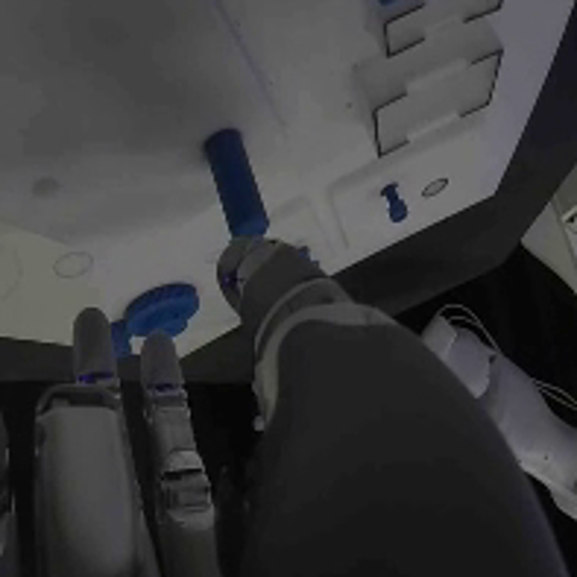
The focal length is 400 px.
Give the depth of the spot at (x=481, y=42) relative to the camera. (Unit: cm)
16.0cm

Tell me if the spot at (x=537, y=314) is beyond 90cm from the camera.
Yes

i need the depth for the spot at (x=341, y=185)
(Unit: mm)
258mm

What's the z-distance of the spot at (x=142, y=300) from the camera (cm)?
27.4cm

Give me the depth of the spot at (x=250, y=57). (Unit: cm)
15.2cm

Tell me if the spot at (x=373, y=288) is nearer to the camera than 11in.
No

